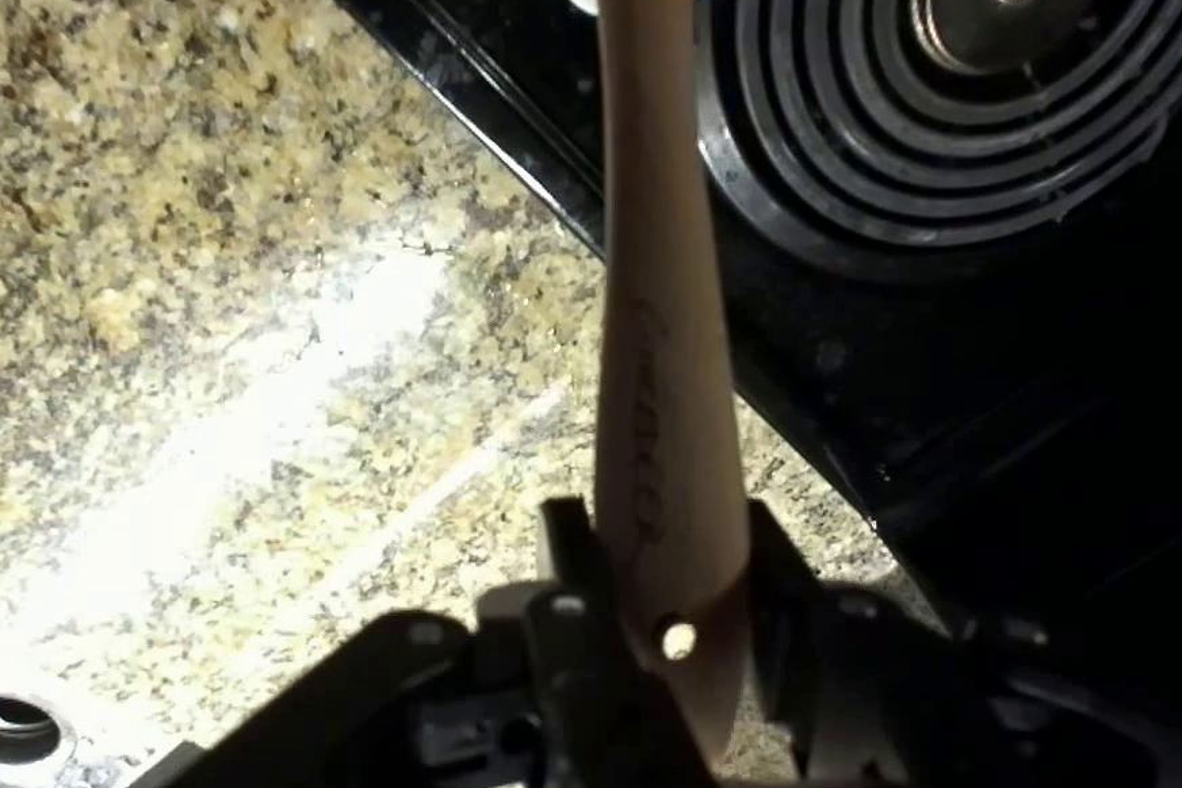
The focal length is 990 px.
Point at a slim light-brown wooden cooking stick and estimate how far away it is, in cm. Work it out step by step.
Location: (670, 363)
Endpoints: (600, 373), (731, 373)
Size in pixels = 731 - 600 = 131 px
Actual size ≈ 2.0 cm
Depth = focal length · actual size / size in pixels = 990 · 2.0 / 131 = 15.1 cm
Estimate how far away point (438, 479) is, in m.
0.516
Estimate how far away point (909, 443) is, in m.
0.459
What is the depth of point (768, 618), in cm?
14.2
